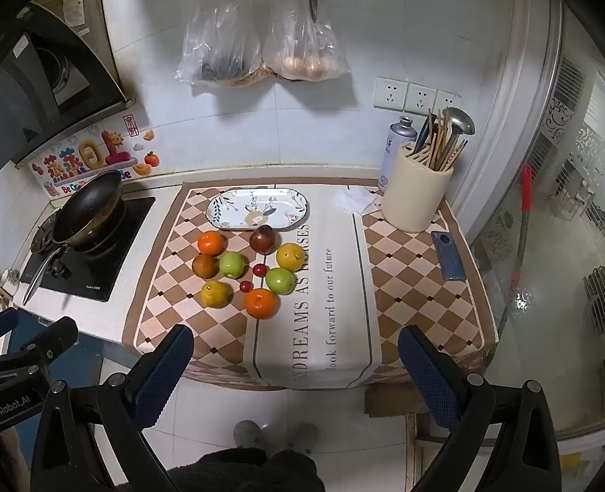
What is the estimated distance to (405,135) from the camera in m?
0.57

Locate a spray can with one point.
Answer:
(396,145)

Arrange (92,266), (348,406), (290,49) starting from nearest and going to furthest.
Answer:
(290,49), (92,266), (348,406)

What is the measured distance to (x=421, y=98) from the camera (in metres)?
0.54

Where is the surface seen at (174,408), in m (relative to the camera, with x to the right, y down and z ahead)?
(-0.669, 0.847, 0.956)

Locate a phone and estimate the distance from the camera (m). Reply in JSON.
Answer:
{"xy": [448, 260], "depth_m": 0.568}

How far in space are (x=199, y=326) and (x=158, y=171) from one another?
0.60 metres

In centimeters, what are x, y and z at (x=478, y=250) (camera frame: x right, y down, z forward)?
(63.4, 1.1, 71.9)

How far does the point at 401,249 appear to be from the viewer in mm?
601

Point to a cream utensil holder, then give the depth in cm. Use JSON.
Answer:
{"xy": [416, 196], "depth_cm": 54.3}

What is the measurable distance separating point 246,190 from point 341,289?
15.98 inches

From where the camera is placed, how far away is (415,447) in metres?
0.82

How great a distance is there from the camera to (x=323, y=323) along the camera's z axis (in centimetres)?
48.4

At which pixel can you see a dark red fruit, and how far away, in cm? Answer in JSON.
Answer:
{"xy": [263, 238], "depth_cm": 55.4}

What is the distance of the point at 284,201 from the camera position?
70.0 cm

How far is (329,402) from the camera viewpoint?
102.5 centimetres

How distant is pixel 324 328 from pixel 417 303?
0.22 meters

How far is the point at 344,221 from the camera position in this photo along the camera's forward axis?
0.66 metres

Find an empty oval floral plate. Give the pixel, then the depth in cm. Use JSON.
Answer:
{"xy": [258, 213], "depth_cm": 67.3}

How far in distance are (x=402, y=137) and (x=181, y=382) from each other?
4.736ft

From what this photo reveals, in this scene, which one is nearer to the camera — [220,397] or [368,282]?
[368,282]

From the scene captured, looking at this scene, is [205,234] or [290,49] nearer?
[290,49]
